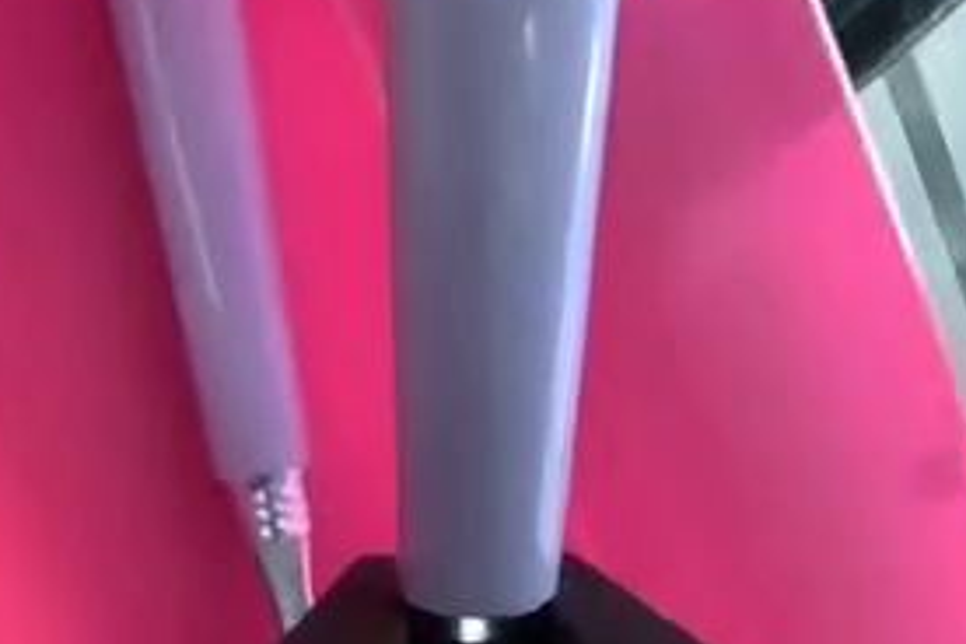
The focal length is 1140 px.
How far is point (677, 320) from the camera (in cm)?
15.3
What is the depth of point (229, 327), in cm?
14.7
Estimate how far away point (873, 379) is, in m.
0.138
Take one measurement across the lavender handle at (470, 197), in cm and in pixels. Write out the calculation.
Actual span ≈ 1.4 cm
Edge pixels: (397, 197), (596, 197)
Apparent span = 596 − 397 = 199 px
